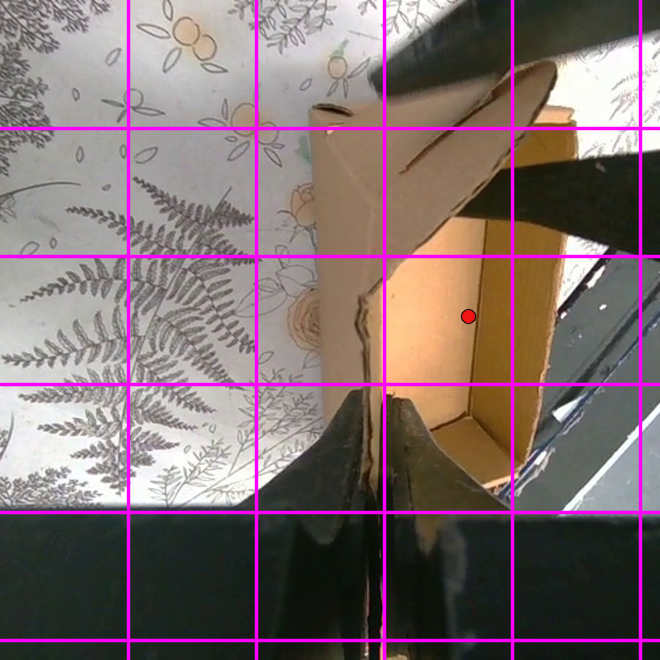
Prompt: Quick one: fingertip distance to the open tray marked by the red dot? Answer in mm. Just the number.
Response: 169

